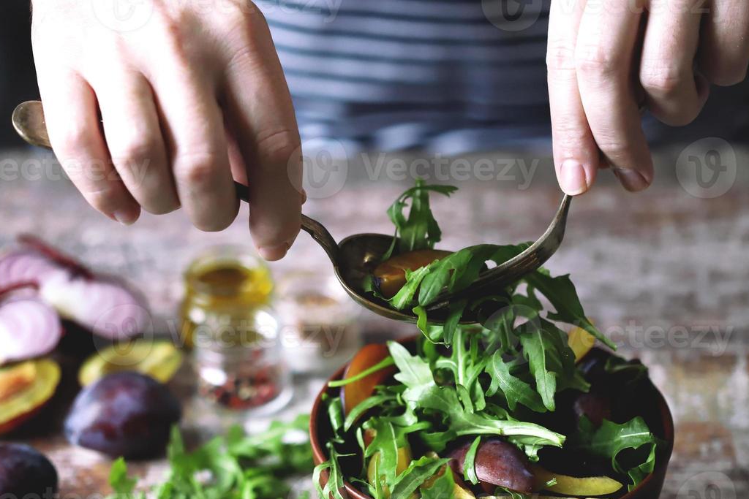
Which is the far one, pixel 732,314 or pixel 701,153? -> pixel 701,153
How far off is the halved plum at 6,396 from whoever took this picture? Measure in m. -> 0.659 metres
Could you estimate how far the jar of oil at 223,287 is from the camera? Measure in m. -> 0.708 metres
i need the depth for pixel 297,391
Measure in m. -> 0.695 metres
